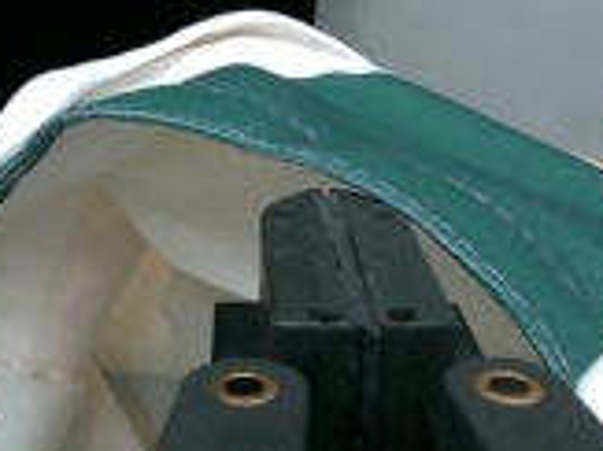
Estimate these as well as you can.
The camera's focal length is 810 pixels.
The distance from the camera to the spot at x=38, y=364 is 9.8 inches.
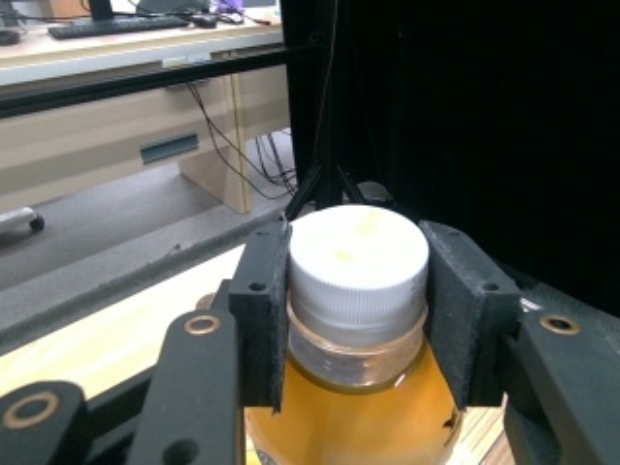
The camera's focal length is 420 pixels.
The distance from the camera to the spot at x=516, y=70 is 44.6 inches.
